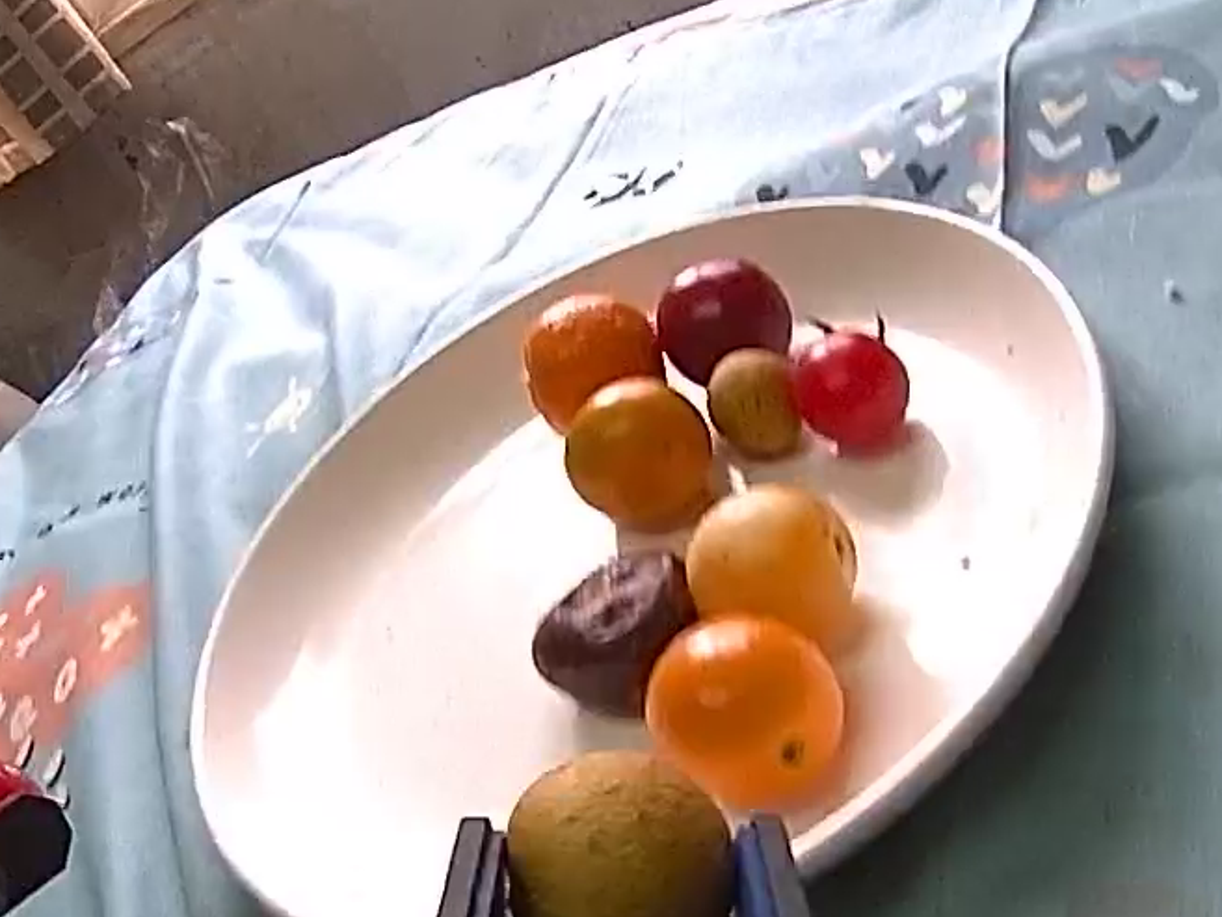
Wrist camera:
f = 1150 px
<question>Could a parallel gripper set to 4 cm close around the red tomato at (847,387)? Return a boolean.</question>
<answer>True</answer>
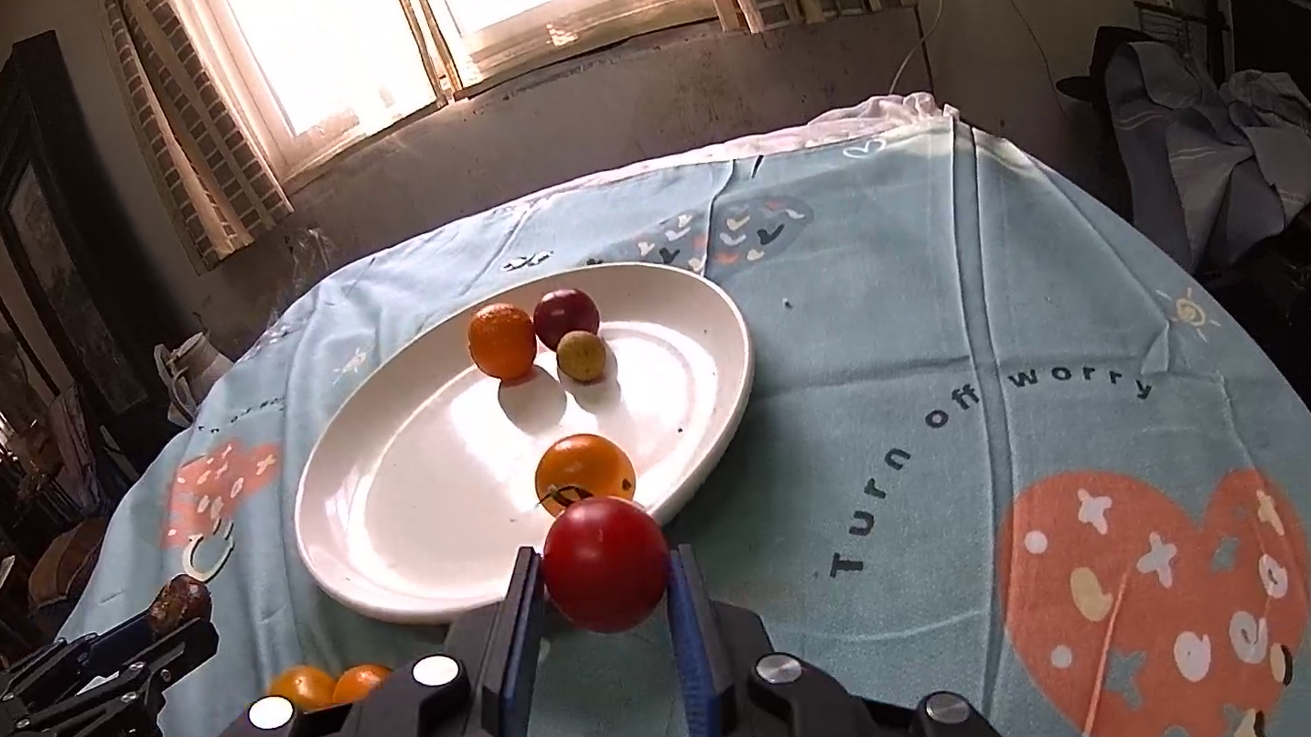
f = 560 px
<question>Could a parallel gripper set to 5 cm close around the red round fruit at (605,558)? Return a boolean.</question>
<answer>True</answer>
